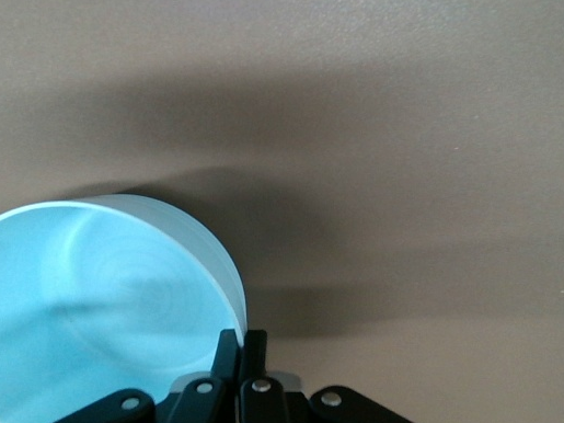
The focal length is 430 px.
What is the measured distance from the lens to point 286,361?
8.35 inches

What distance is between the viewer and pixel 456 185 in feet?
0.570

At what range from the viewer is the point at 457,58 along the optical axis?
15.7 cm

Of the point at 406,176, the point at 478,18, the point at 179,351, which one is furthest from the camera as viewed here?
the point at 179,351

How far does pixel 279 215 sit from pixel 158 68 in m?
0.078

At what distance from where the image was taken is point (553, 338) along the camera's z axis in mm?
196

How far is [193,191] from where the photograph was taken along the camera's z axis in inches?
7.25

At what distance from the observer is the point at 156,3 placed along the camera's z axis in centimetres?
15.6

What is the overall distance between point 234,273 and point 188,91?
0.078m

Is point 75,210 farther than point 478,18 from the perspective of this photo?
Yes

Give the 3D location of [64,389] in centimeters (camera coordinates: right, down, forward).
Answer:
(-9.9, 8.1, 19.1)

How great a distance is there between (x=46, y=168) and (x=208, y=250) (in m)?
0.083

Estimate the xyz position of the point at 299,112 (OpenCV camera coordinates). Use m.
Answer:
(0.007, -0.039, 0.167)

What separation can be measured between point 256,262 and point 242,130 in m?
0.061

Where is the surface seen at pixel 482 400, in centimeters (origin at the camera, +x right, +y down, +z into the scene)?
(9.9, 9.3, 21.1)

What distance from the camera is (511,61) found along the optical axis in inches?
6.15

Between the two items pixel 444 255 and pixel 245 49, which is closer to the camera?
pixel 245 49

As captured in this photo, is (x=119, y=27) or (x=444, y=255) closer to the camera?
(x=119, y=27)

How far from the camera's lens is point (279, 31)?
157 millimetres

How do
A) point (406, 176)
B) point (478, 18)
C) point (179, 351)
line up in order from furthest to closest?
1. point (179, 351)
2. point (406, 176)
3. point (478, 18)

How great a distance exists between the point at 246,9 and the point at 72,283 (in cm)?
14.8

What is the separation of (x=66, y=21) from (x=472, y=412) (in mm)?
255

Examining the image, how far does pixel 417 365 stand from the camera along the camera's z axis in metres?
0.206
